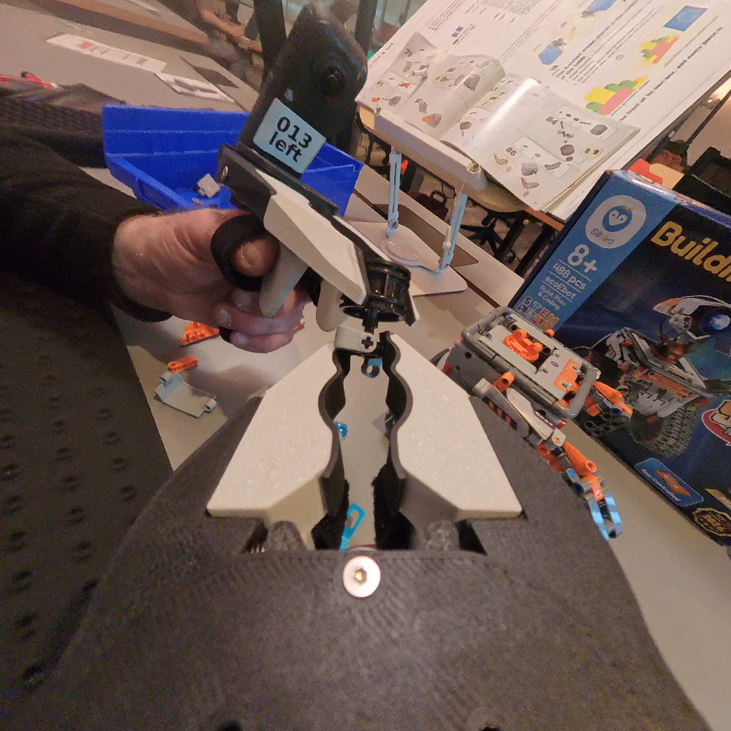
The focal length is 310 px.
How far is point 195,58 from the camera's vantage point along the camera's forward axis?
1.32m

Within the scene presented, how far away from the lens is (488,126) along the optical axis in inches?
14.50

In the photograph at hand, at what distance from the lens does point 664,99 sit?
0.32 meters

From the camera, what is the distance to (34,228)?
234 millimetres

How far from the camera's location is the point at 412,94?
0.44 m

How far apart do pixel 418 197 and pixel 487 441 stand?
113.65 inches

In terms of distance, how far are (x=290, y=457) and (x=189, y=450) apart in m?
0.20

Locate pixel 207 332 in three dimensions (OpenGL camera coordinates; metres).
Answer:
(-0.160, 0.033, -0.310)

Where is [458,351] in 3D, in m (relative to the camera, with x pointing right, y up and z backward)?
(0.073, 0.011, -0.240)

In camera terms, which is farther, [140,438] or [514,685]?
[140,438]

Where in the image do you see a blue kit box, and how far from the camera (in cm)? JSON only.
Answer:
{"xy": [632, 316], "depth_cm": 30.2}

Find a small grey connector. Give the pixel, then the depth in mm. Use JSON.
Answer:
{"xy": [354, 341], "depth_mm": 122}

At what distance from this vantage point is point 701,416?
0.939ft

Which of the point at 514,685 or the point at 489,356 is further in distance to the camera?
the point at 489,356

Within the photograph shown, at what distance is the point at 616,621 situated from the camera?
4.8 centimetres

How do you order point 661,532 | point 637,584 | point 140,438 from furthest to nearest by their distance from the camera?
point 661,532
point 637,584
point 140,438

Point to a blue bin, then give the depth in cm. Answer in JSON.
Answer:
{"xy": [166, 154], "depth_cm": 44.5}

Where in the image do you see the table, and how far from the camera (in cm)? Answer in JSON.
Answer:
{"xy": [237, 367], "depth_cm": 29.7}

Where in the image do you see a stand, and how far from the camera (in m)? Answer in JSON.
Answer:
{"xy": [426, 148], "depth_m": 0.396}

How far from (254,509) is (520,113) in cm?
49.2

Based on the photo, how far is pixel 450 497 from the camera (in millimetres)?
65

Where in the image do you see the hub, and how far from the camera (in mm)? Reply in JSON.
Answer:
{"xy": [389, 284], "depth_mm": 129}

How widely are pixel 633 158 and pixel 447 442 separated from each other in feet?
1.36
